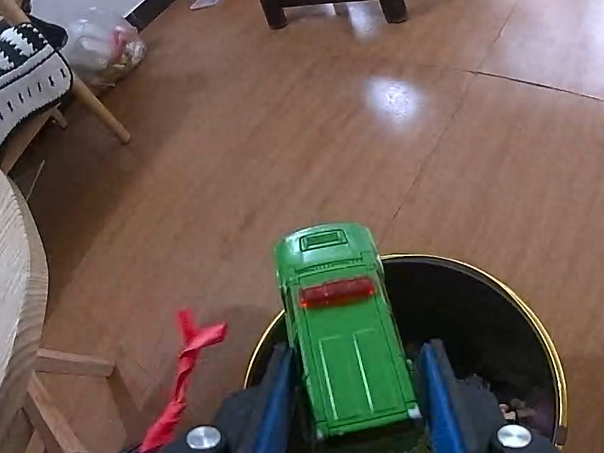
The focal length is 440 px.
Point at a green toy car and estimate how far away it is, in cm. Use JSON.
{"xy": [347, 338], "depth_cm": 11.7}
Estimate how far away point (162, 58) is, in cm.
132.0
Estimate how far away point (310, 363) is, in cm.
11.2
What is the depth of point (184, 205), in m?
0.86
